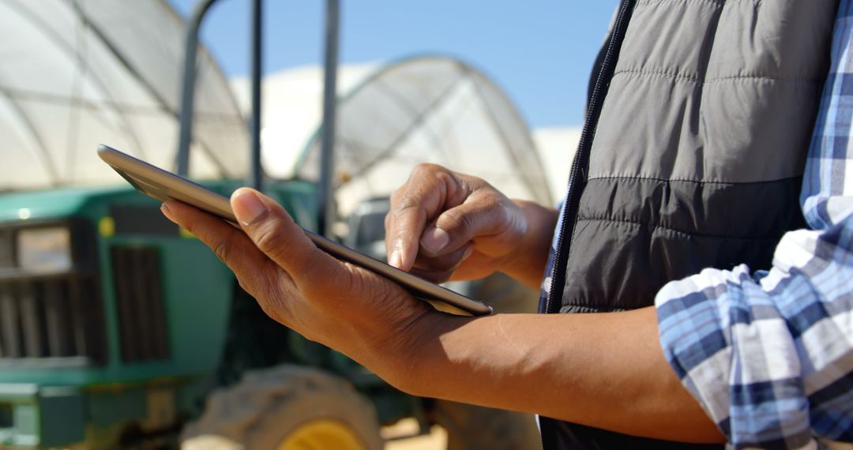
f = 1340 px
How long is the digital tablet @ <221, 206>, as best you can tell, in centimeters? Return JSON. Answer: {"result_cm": 23.0}
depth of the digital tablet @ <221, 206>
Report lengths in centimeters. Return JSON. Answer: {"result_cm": 72.5}
